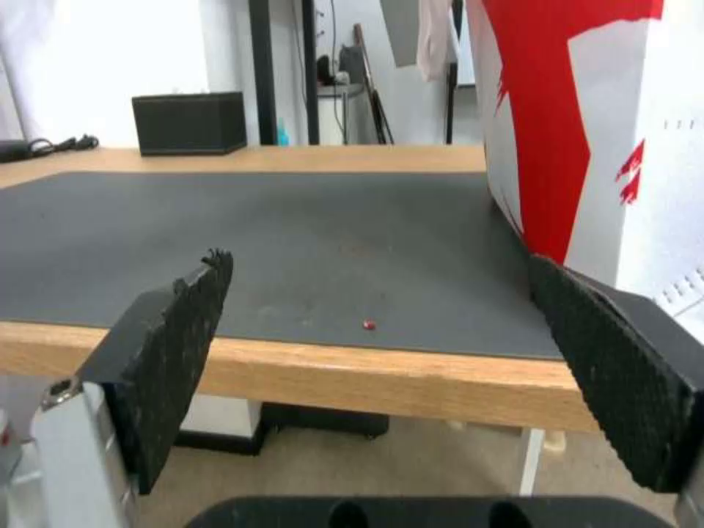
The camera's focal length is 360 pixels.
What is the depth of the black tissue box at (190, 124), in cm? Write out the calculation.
True span ≈ 22.8 cm
Opposite edges: (137, 126), (245, 122)
Apparent span = √((245 - 137)² + (126 - 122)²) = 108 px
Depth = focal length × true span / apparent span = 360 × 22.8 / 108 = 76.0 cm
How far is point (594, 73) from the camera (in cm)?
18.4
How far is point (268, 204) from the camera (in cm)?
47.1
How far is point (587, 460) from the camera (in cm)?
109.0
